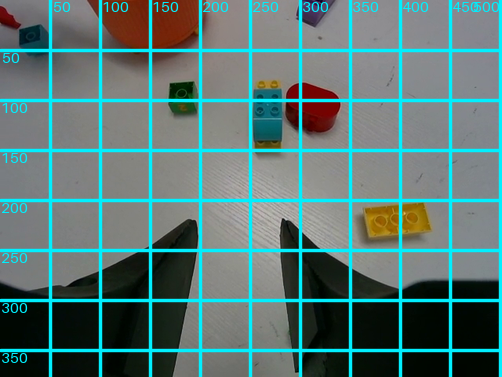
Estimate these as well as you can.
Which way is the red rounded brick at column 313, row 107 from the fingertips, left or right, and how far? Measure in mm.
Right by 76 mm

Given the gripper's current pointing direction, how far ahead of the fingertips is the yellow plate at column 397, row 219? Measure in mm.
Approx. 101 mm

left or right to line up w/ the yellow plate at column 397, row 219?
Right

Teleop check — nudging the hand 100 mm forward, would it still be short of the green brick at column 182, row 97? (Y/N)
Y

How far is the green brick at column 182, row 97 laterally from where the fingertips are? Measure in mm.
Left by 79 mm

